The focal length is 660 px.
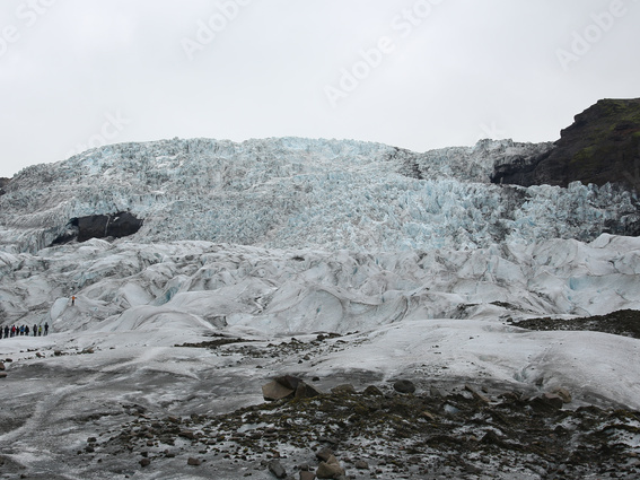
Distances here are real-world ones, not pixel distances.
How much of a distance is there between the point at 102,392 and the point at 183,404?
230cm

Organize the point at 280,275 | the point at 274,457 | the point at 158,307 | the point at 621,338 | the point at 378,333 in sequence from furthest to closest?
1. the point at 280,275
2. the point at 158,307
3. the point at 378,333
4. the point at 621,338
5. the point at 274,457

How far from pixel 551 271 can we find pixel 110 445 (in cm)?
3100

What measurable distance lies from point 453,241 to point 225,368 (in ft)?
147

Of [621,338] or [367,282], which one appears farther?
[367,282]

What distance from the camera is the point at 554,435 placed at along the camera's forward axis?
1212 centimetres

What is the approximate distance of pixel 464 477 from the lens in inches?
388

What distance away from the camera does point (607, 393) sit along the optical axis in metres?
14.0

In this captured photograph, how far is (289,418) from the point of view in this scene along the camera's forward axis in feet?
40.6

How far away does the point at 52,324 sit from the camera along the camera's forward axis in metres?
37.9

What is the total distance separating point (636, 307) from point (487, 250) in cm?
1281

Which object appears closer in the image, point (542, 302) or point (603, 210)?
point (542, 302)

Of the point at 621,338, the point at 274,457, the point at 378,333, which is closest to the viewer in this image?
the point at 274,457

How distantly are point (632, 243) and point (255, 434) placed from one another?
3562 cm

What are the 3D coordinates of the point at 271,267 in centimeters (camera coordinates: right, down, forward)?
(-321, 178, 4378)

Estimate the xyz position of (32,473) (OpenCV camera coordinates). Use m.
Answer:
(-4.40, 3.57, 10.19)

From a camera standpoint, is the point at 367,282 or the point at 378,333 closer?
the point at 378,333

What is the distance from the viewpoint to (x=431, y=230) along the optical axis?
203 ft

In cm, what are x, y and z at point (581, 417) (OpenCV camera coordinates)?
(486, 329, 1249)

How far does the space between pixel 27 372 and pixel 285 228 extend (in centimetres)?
4550

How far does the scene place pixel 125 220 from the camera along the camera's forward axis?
70.9 meters

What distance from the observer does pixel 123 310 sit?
38175 millimetres

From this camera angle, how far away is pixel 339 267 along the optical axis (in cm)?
4040
